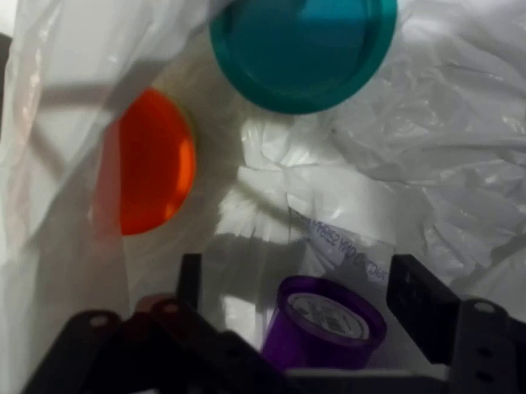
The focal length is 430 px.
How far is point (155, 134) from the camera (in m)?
0.13
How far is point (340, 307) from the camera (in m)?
0.19
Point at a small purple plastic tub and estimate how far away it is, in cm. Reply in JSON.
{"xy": [295, 349], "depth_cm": 17.5}
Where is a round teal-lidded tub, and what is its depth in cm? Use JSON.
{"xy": [304, 54], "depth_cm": 12.5}
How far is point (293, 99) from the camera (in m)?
0.13
